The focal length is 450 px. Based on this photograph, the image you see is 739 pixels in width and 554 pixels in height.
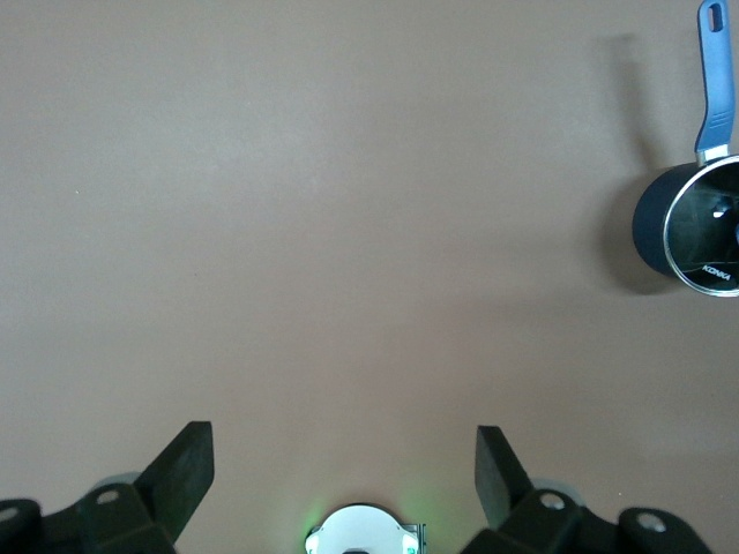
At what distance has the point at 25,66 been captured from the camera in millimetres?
613

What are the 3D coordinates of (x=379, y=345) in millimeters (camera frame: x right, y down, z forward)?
(9, 96, 678)

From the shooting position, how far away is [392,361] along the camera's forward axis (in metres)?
0.682

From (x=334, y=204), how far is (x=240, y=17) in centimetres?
27.4

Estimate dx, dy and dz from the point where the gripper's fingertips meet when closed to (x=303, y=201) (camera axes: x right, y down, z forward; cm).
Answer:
(-8.9, -17.7, 47.2)

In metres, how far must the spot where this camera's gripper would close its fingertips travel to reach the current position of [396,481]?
0.622

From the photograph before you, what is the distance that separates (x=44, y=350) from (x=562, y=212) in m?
0.816

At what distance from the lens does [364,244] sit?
2.118ft

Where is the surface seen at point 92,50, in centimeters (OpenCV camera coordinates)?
(-38.2, -31.6, 60.5)

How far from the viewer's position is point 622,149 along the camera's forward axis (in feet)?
1.986

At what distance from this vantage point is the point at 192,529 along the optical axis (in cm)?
76.2

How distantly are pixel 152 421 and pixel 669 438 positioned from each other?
81.9cm

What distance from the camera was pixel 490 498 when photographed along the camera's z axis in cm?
13.7

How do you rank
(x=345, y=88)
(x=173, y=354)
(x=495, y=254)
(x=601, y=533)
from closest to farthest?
(x=601, y=533) < (x=345, y=88) < (x=495, y=254) < (x=173, y=354)

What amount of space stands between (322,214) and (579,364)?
44.3 centimetres

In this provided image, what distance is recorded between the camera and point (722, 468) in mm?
698

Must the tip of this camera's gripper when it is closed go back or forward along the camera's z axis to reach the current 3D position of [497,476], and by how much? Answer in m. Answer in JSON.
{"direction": "back", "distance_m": 0.039}

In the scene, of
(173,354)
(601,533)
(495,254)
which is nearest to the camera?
(601,533)

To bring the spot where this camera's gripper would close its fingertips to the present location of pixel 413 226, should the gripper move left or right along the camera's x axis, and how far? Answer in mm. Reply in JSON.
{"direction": "right", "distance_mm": 68}

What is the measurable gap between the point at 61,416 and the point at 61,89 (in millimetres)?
504

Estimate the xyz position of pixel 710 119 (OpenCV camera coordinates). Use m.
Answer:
(0.389, -0.187, 0.511)

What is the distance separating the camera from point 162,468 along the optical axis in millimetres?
119

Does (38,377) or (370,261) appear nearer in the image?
(370,261)

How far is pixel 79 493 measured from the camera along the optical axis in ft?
2.474

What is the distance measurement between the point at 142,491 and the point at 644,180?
689mm

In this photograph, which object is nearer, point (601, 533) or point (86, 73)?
point (601, 533)

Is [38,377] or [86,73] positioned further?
[38,377]
